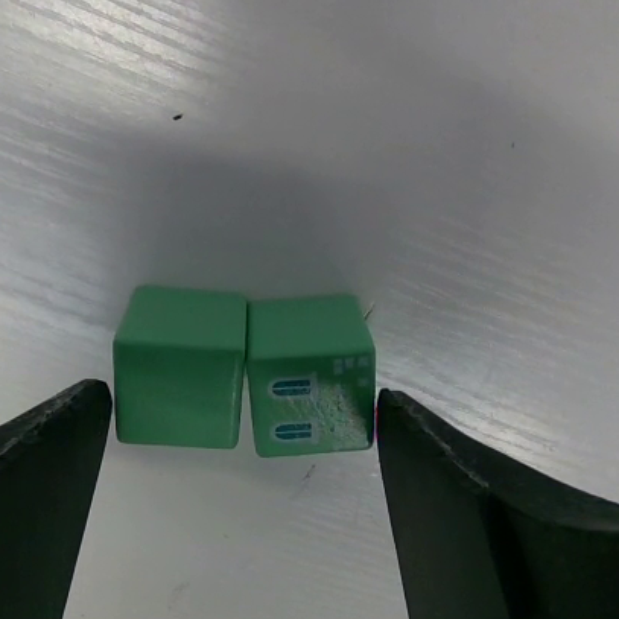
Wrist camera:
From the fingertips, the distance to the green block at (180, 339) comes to 1.0 in.
